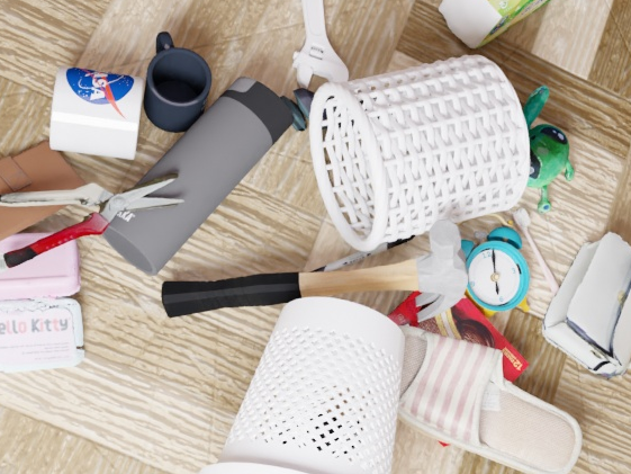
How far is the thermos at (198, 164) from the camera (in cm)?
114.9
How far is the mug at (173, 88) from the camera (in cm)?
117.4
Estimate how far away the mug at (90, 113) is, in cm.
114.5
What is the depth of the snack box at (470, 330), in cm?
118.5
